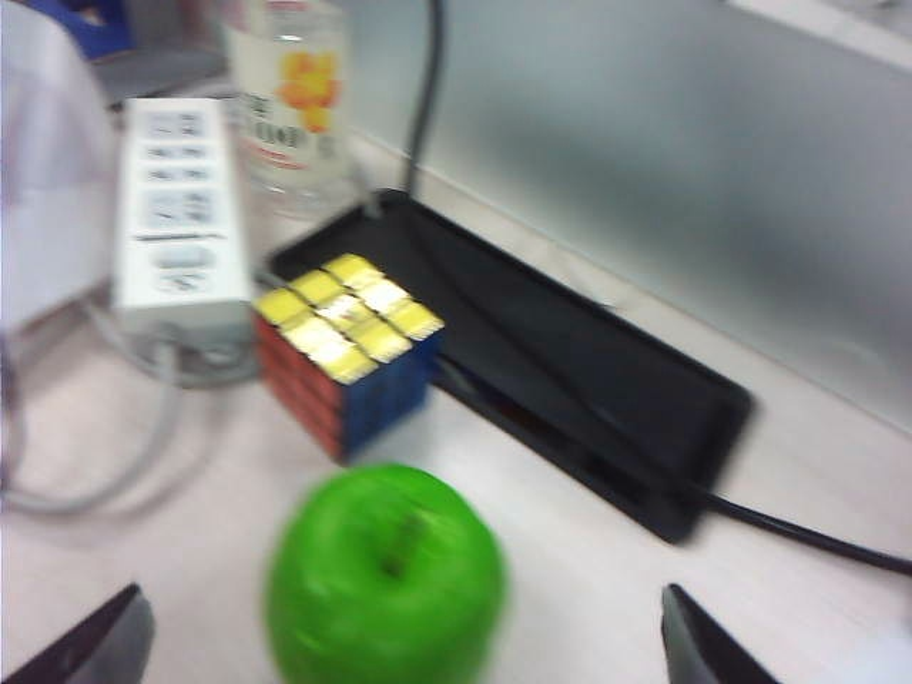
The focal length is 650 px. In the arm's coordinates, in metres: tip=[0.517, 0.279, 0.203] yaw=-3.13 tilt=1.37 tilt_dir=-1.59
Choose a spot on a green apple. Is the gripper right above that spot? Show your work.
Green apple: at (386, 577)
Spot straight below the gripper: below the picture
Gap right in the picture ≈ -0.002 m
Gap up in the picture ≈ 0.047 m
Picture right, in the arm's axes = (cos(yaw), sin(yaw)) = (cos(-3.13), sin(-3.13)) = (-1.000, -0.012)
Picture up, in the arm's axes = (-sin(yaw), cos(yaw)) = (0.012, -1.000)
Move = gap right × picture right + gap up × picture up = -0.002 × (-1.000, -0.012) + 0.047 × (0.012, -1.000) = (0.003, -0.047) m
New position = tip + move = (0.517, 0.279) + (0.003, -0.047) = (0.520, 0.232) m
Length of the move = √(0.003² + (-0.047)²) = 0.047 m
Lined up (within 0.02 m)? 0.047 ≥ 0.02, so no
